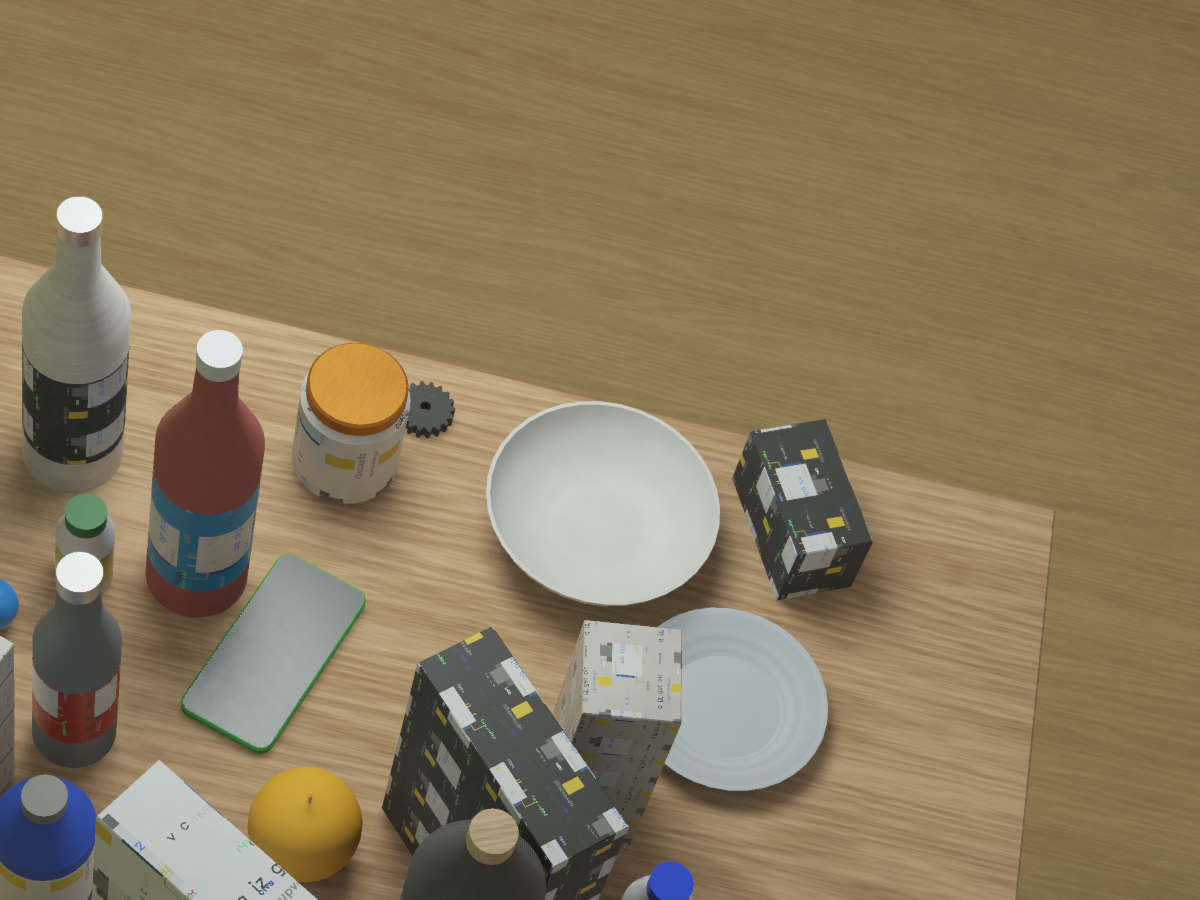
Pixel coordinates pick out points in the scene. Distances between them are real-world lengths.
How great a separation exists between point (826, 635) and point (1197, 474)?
113.1 centimetres

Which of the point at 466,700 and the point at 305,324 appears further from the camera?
the point at 305,324

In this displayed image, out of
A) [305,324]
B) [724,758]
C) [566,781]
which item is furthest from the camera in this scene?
[305,324]

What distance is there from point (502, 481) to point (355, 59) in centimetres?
124.5

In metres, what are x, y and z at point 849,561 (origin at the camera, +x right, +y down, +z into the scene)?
(0.191, 0.085, 2.197)

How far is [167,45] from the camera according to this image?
329.8 cm

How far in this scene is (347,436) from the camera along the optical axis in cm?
212.2

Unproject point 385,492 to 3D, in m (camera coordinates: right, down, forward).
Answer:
(-0.166, 0.033, 2.213)

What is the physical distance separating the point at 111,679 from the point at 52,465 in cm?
23.9

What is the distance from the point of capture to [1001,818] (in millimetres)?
2152

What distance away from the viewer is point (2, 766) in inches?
78.65

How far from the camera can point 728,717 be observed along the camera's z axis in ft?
7.067

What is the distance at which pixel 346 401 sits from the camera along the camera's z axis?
211.9 centimetres

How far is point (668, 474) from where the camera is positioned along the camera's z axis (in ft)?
7.356

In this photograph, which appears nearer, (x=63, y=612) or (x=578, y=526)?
(x=63, y=612)

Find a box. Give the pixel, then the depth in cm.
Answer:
[501, 763], 185.4 cm

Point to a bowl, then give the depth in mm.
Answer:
(602, 503), 2236 mm

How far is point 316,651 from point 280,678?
1.39 inches

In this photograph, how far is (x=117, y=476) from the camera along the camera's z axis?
2180 millimetres
